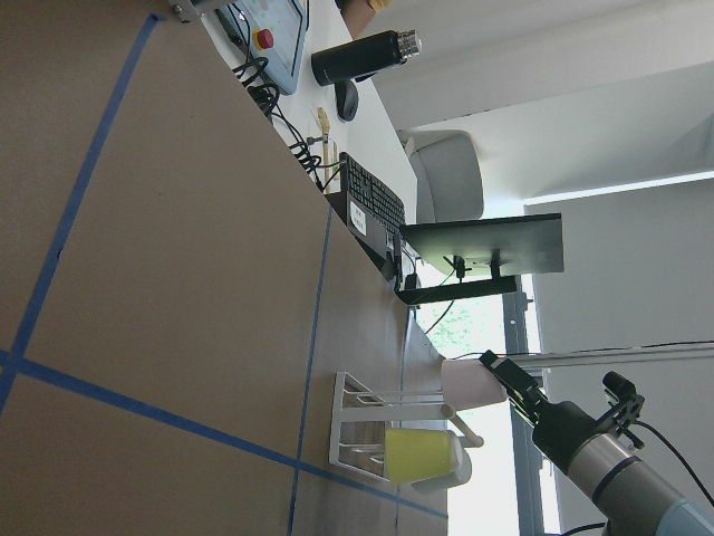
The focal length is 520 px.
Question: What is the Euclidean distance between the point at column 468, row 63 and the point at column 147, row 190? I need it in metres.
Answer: 2.25 m.

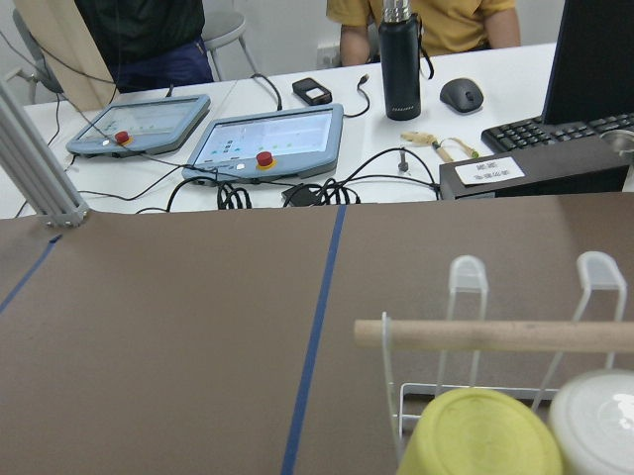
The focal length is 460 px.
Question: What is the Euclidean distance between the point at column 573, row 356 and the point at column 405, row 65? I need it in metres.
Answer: 0.62 m.

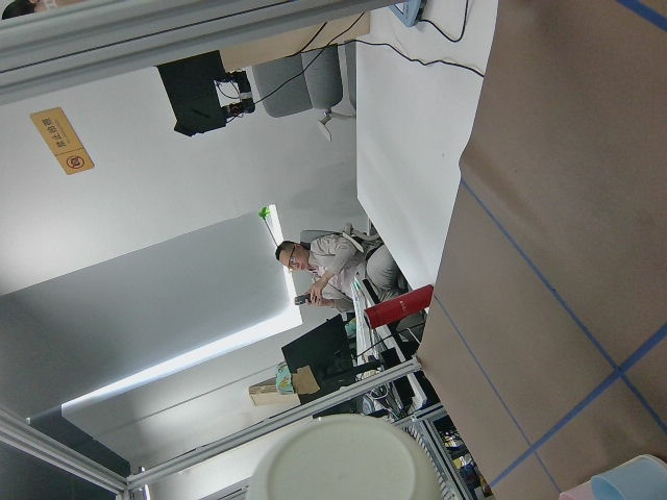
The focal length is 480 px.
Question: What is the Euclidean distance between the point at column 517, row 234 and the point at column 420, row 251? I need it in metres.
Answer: 0.71 m.

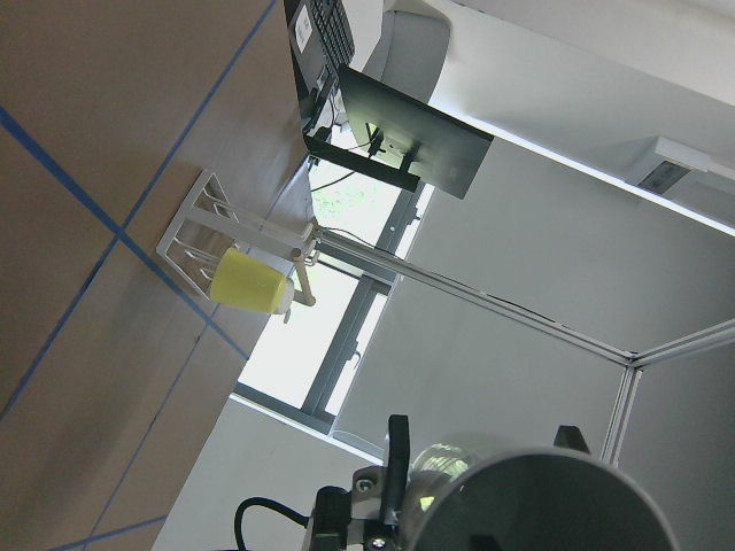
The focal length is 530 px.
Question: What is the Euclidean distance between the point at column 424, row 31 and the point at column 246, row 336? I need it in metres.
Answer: 1.67 m.

